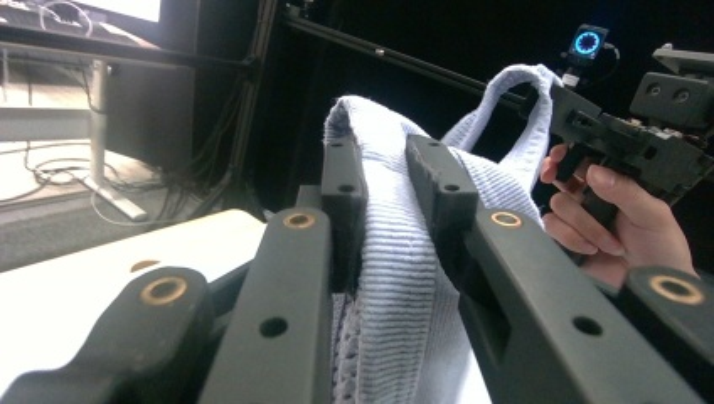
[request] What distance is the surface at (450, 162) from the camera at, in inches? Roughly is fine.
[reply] It's 4 in away.
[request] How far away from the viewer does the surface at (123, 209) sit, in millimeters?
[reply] 1683 mm, roughly.
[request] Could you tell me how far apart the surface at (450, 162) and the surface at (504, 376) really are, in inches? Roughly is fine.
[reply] ~2 in
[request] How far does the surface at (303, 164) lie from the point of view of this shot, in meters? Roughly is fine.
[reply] The surface at (303, 164) sits about 1.57 m away.
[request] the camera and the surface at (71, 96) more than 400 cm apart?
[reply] no
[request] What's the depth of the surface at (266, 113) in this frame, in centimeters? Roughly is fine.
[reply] Close to 157 cm.
